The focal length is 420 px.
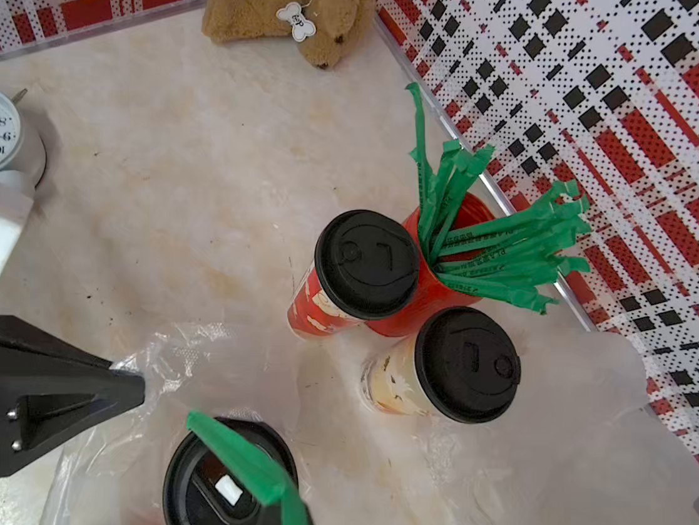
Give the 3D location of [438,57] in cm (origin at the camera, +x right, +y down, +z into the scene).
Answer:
(12.8, -29.2, 71.2)

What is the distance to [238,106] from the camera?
566mm

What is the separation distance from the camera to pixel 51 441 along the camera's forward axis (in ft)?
0.63

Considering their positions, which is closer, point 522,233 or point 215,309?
point 522,233

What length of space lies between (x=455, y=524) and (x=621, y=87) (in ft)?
1.63

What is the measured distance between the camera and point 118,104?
49.8cm

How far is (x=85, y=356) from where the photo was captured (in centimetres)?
20.2

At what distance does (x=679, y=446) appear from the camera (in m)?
0.53

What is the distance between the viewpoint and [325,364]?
1.610 ft

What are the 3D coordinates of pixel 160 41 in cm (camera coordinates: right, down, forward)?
(-25.9, -27.9, 55.3)

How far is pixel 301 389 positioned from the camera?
0.47m

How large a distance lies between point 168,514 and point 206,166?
15.39 inches

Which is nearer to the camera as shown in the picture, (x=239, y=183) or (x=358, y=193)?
(x=239, y=183)

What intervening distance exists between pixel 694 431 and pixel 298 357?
0.56 m

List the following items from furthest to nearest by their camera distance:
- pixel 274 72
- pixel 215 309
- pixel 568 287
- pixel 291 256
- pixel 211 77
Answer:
pixel 568 287
pixel 274 72
pixel 211 77
pixel 291 256
pixel 215 309

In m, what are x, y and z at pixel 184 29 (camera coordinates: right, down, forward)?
(-0.233, -0.300, 0.574)

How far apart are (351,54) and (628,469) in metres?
0.66

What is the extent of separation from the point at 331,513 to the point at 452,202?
0.32m

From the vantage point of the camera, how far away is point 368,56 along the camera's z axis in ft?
2.25

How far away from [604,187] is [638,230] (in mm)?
63

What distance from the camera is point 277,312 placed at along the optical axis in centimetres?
48.9

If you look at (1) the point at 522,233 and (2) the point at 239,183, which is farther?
(2) the point at 239,183

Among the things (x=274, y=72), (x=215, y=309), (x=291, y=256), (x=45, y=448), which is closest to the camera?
(x=45, y=448)
